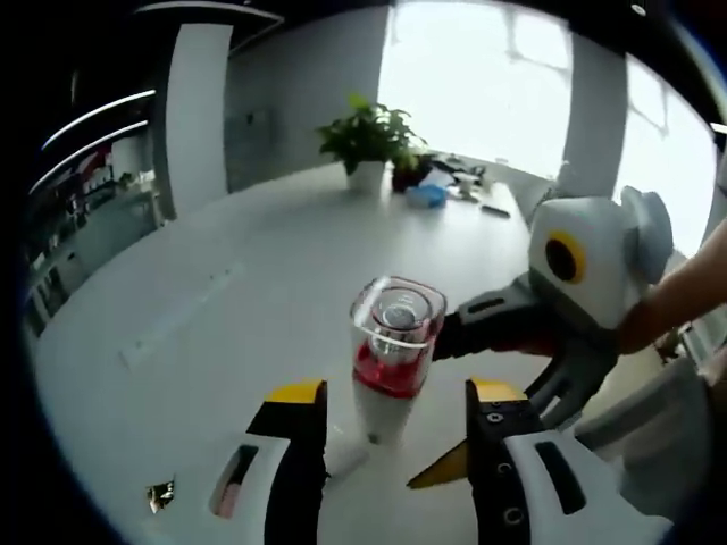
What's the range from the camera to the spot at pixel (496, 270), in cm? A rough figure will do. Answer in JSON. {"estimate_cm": 46}
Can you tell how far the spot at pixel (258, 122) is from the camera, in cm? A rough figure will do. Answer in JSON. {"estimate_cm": 205}
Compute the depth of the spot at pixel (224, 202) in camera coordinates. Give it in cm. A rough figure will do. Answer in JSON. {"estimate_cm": 74}
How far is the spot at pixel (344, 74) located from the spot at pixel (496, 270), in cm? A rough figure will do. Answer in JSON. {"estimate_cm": 240}
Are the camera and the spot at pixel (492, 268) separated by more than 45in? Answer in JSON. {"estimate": false}
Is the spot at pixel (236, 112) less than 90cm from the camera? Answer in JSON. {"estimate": false}
